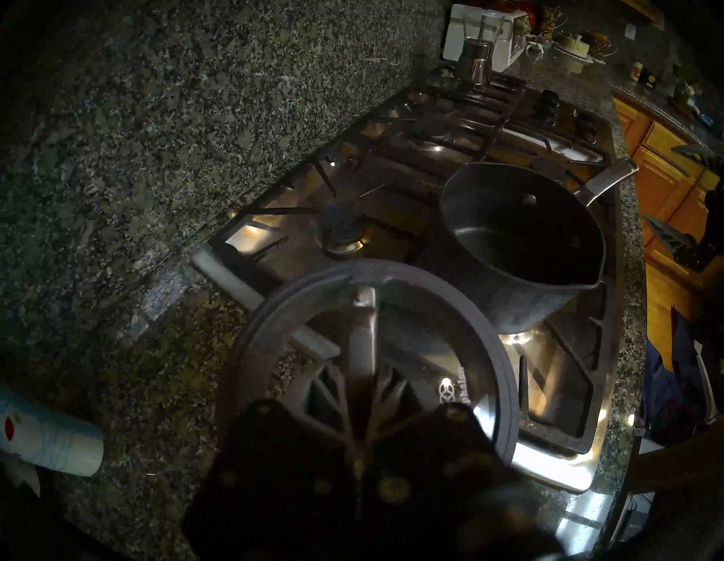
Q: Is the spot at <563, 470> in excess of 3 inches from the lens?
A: Yes
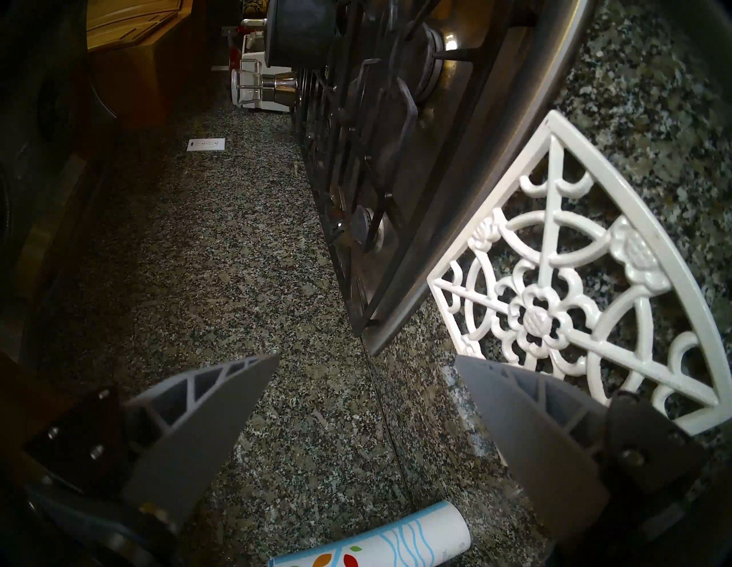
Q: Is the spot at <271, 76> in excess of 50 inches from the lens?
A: No
